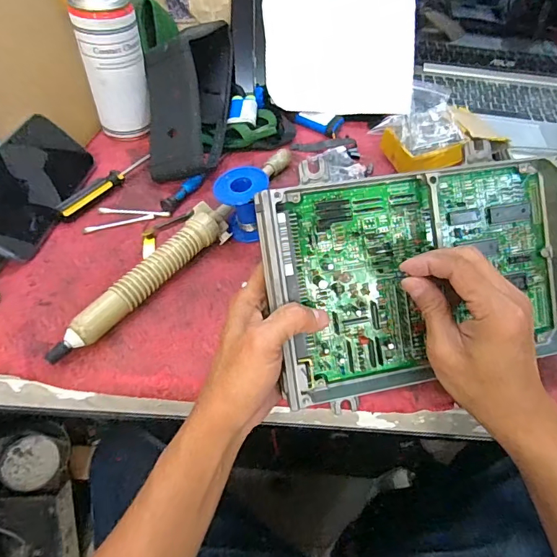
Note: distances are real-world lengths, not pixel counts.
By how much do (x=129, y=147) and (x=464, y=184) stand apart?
40.2 cm

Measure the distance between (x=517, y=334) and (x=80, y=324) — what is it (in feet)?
1.030

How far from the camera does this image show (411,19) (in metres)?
0.551

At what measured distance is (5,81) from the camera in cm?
45.8

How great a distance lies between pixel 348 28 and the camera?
56.5 centimetres

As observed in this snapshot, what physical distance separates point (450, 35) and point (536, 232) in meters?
0.638

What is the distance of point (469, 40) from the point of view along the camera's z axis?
2.565ft

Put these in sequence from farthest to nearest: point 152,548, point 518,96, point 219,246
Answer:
point 518,96 → point 219,246 → point 152,548

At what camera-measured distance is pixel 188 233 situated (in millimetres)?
412

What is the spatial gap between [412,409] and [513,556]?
0.287 metres

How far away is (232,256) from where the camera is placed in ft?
1.438

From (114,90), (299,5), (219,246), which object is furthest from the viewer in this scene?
(299,5)

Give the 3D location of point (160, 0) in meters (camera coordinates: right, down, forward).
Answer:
(-0.171, -0.404, 0.599)

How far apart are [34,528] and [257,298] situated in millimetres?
789

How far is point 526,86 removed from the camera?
0.652 metres

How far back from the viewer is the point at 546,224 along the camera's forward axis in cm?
34.7

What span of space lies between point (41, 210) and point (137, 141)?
0.162 metres

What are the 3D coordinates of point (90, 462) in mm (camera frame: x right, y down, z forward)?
(-361, 351, 902)

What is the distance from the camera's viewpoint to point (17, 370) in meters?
0.342

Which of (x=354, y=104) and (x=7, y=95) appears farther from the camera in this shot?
(x=354, y=104)

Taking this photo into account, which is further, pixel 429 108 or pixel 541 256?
pixel 429 108

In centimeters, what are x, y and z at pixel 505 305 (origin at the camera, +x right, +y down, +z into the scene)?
(13.9, 1.6, 25.7)

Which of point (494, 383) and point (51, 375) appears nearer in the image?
point (494, 383)
